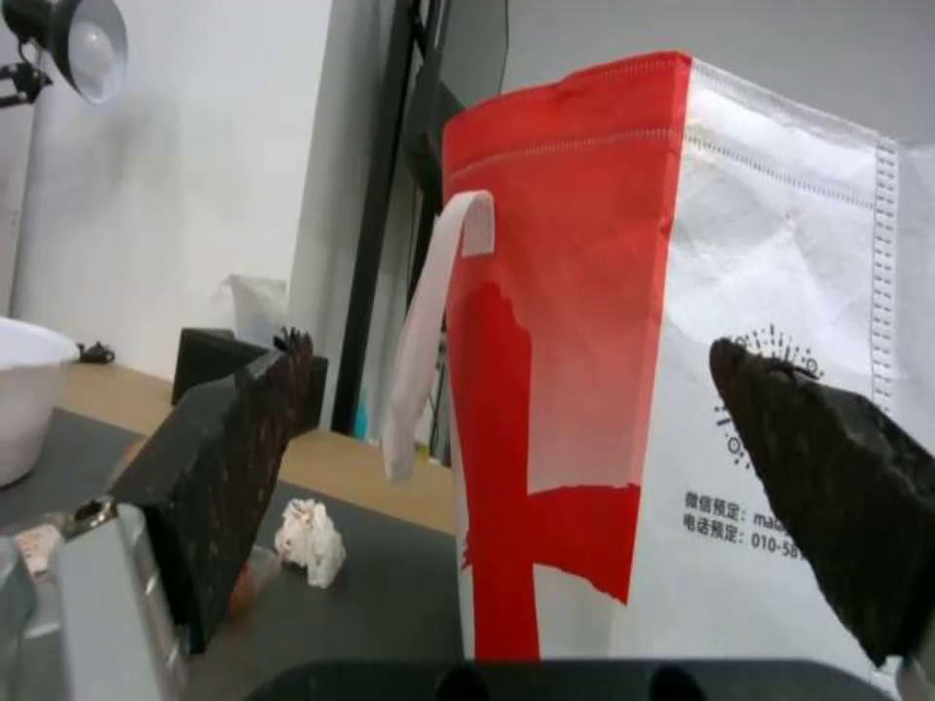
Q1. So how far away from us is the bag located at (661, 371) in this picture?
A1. approximately 7.0 in

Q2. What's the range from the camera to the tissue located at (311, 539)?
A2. approximately 16.4 in

